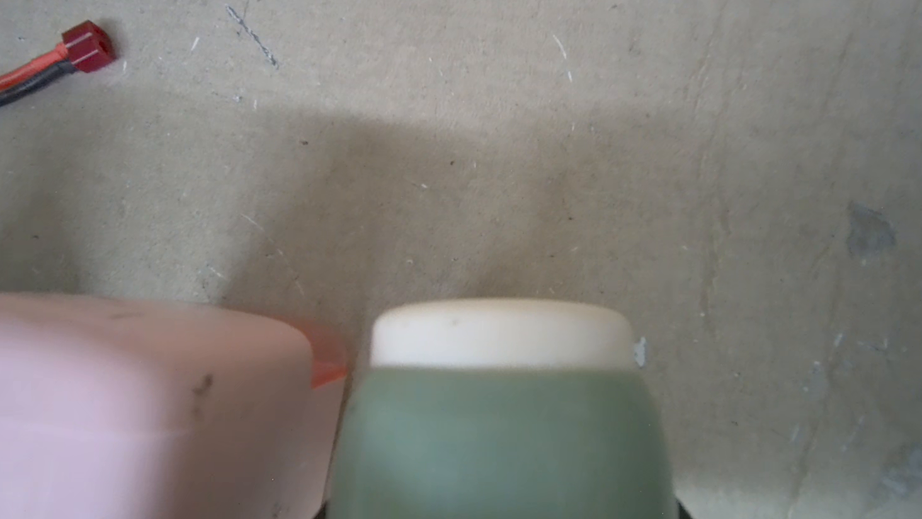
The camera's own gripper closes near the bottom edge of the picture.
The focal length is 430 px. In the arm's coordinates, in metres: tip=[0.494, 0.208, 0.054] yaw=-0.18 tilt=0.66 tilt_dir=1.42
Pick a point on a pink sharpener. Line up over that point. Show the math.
Pink sharpener: at (88, 433)
Spot straight below the gripper: (499, 454)
Error right in the picture: about -0.057 m
Error up in the picture: about 0.019 m
Picture right, in the arm's axes = (cos(yaw), sin(yaw)) = (cos(-0.18), sin(-0.18)) = (0.984, -0.179)
Picture up, in the arm's axes = (-sin(yaw), cos(yaw)) = (0.179, 0.984)
Move = error right * picture right + error up * picture up = -0.057 * (0.984, -0.179) + 0.019 * (0.179, 0.984) = (-0.053, 0.029) m
Goal = tip + move = (0.494, 0.208) + (-0.053, 0.029) = (0.441, 0.237) m
Distance to move = sqrt((-0.053)^2 + 0.029^2) = 0.060 m
Already lined up (within 0.02 m)? 0.060 >= 0.02, so no
